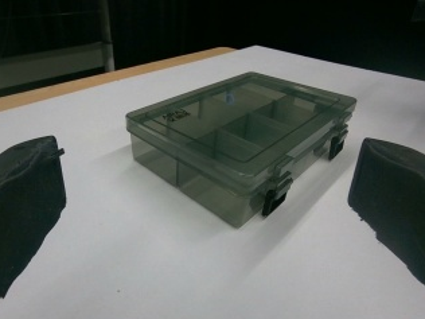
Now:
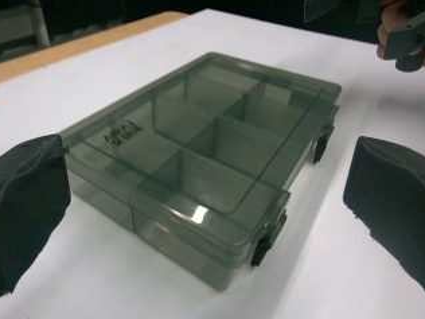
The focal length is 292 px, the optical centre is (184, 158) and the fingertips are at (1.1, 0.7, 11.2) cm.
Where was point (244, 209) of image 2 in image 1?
[255, 160]
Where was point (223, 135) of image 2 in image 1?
[252, 125]
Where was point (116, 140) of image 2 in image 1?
[170, 118]
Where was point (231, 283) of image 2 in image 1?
[245, 223]
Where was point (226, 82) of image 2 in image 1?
[260, 93]
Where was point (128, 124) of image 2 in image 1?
[180, 111]
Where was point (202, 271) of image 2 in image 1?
[225, 213]
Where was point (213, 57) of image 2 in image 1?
[251, 75]
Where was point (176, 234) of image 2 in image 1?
[207, 175]
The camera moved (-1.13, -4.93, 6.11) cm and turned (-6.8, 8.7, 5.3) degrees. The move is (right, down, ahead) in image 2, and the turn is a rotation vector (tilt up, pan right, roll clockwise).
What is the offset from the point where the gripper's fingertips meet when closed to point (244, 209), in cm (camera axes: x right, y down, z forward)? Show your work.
Match in image 1: (255, 160)
Lens distortion: small
With the camera's turn undone = (255, 160) rotated by (6.8, -8.7, -5.3) degrees = (208, 121)
Parallax in y = 121 - 209 = -88 px
Pixels from centre = 121 - 158 = -37 px
Depth = (focal length * move down - pixels from centre * move ahead) / parallax = (292 * (-4.93) - (-37) * 6.11) / (-88) = (-1439.56 - (-226.07)) / (-88) = -1213.49 / (-88) = 13.8 cm
Right of the camera = (x - centre x) * depth / focal length = (244 - 184) * 13.8 / 292 = 2.8 cm
Down from the camera = (y - centre y) * depth / focal length = (209 - 158) * 13.8 / 292 = 2.4 cm
From the fingertips = (right, down, depth) - fingertips = (2.8, 2.4, 13.8) - (1.1, 0.7, 11.2) = (1.7, 1.7, 2.6) cm
Between the fingers? no
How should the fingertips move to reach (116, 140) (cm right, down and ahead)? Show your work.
Match in image 1: (170, 118)
Lens distortion: small
With the camera's turn undone = (170, 118) rotated by (6.8, -8.7, -5.3) degrees = (119, 84)
Parallax in y = 84 - 140 = -56 px
Pixels from centre = 84 - 158 = -74 px
Depth = (focal length * move down - pixels from centre * move ahead) / parallax = (292 * (-4.93) - (-74) * 6.11) / (-56) = (-1439.56 - (-452.14)) / (-56) = -987.42 / (-56) = 17.6 cm
Right of the camera = (x - centre x) * depth / focal length = (116 - 184) * 17.6 / 292 = -4.1 cm
Down from the camera = (y - centre y) * depth / focal length = (140 - 158) * 17.6 / 292 = -1.1 cm
From the fingertips = (right, down, depth) - fingertips = (-4.1, -1.1, 17.6) - (1.1, 0.7, 11.2) = (-5.2, -1.8, 6.4) cm
Between the fingers? no
